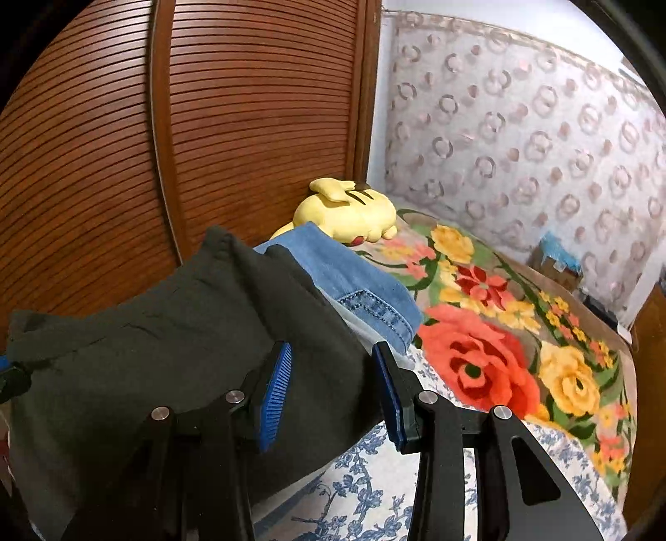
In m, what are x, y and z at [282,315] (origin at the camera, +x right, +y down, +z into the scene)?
(-0.030, 0.018, 0.161)

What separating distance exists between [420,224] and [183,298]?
3.181 ft

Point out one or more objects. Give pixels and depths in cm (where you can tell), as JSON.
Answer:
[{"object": "black pants", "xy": [175, 333], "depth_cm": 15.5}, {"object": "bed", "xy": [416, 478]}]

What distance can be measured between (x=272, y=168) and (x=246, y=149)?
0.398ft

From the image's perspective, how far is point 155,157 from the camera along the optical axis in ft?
1.74

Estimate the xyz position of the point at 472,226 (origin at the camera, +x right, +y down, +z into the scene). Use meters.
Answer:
(0.886, -0.384, 1.507)

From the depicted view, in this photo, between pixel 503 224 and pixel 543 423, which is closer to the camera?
pixel 543 423

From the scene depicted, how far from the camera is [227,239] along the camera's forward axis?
0.21 m

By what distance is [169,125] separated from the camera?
0.49 m

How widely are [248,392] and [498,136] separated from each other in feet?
5.39

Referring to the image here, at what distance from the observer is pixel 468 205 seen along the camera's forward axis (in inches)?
57.59

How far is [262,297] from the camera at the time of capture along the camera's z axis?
0.17 metres

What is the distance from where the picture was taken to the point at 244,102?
606 millimetres

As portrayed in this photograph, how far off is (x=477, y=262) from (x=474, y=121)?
0.96 m

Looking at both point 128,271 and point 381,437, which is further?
point 128,271

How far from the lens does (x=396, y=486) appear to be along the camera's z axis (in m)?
0.17

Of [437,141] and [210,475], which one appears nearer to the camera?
[210,475]

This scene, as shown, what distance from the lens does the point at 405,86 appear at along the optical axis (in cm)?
128.1
